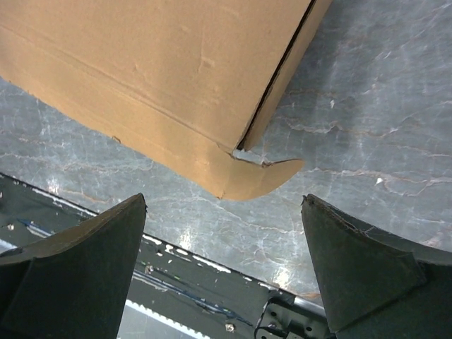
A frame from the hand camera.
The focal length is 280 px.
The side of the gripper that the neat carton @ (182, 79) is on is the left.
In the gripper's forward direction, the gap from the tips to the neat carton @ (182, 79) measures 7.1 cm.
